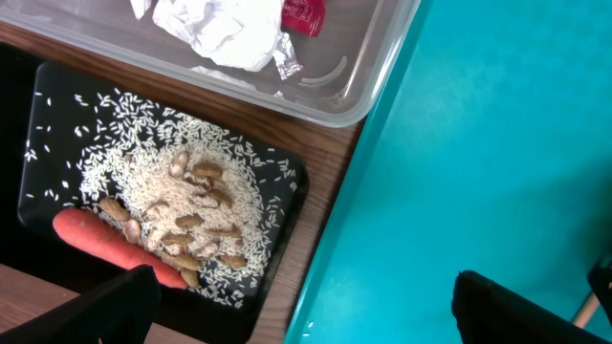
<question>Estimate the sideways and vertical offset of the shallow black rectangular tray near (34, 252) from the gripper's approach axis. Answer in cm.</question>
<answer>left by 26.5 centimetres and down by 12.9 centimetres</answer>
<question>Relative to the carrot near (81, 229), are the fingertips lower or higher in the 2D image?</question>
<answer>lower</answer>
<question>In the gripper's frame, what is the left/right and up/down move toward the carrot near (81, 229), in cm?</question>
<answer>left by 20.4 centimetres and down by 9.6 centimetres</answer>
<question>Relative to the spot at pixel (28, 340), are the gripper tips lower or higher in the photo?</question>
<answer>higher</answer>
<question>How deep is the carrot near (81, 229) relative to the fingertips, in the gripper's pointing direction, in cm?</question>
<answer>approx. 15.6 centimetres</answer>
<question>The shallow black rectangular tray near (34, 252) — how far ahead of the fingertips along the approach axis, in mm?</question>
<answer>approx. 163 millimetres</answer>
